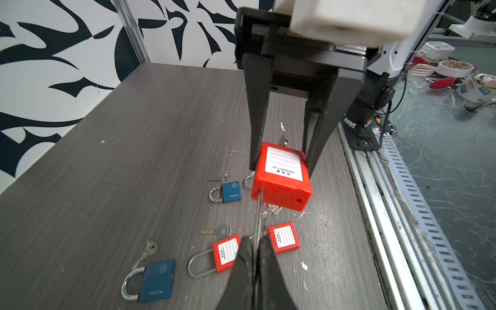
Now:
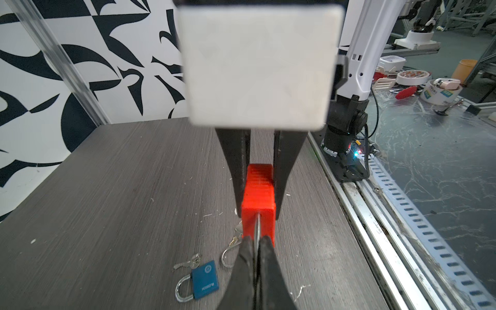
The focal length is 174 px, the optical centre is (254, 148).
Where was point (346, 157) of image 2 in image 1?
[363, 130]
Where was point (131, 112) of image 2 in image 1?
[171, 55]
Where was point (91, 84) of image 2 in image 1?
[139, 20]
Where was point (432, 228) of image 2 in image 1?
[422, 198]
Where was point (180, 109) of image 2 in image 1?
[215, 61]
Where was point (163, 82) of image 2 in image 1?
[204, 30]
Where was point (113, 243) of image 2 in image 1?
[162, 155]
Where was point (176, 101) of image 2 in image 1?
[212, 52]
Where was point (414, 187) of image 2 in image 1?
[418, 166]
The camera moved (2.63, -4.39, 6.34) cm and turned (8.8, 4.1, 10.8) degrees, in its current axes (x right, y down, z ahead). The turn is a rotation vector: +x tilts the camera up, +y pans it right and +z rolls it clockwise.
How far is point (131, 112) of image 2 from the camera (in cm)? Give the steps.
In image 1: (171, 55)
Lens distortion: small, but non-square pixels can throw off triangulation
Estimated depth ~ 67.1 cm
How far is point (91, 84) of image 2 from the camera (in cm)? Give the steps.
In image 1: (139, 20)
Lens distortion: small, but non-square pixels can throw off triangulation
Estimated depth ~ 59.7 cm
